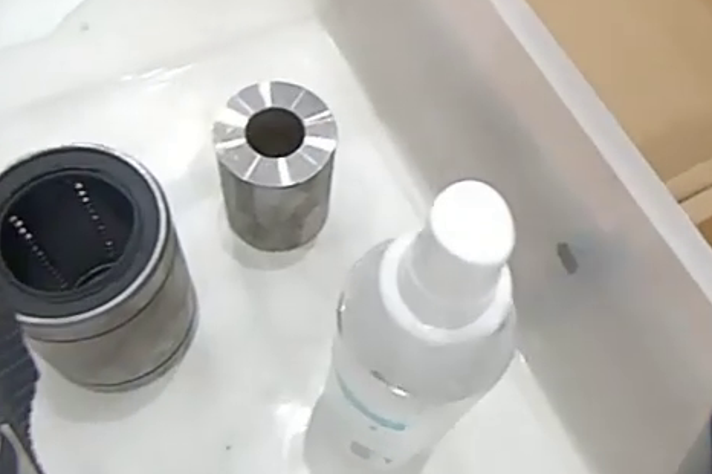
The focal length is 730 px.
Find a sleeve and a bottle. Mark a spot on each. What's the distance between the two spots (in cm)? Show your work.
Sleeve: at (271, 162), depth ≈ 21.7 cm
Bottle: at (414, 360), depth ≈ 13.8 cm
Offset in the image plane ≈ 5.8 cm
Depth offset = 21.7 - 13.8 = 7.9 cm
Straight-line distance = √(offset in the image plane² + depth offset²) = √(5.8² + 7.9²) = 9.8 cm
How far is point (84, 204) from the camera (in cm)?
19.9
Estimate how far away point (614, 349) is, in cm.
20.1
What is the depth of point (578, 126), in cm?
18.2
